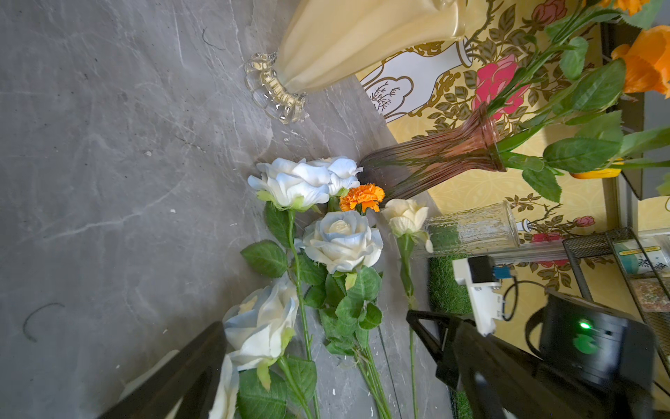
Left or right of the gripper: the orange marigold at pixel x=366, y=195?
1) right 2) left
1
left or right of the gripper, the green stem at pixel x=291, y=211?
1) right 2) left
2
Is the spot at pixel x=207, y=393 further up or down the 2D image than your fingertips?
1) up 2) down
2
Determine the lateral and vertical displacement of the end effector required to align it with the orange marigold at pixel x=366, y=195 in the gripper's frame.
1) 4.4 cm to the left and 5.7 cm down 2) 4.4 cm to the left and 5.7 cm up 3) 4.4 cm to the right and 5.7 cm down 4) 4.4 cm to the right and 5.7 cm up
3
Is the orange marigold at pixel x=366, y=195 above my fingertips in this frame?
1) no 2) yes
2
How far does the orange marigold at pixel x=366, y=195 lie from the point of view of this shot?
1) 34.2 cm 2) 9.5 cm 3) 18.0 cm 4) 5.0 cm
1
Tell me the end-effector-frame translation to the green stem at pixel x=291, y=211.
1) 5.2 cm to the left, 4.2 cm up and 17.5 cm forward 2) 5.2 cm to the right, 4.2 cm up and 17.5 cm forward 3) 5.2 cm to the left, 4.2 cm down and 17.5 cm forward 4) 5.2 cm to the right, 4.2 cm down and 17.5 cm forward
3
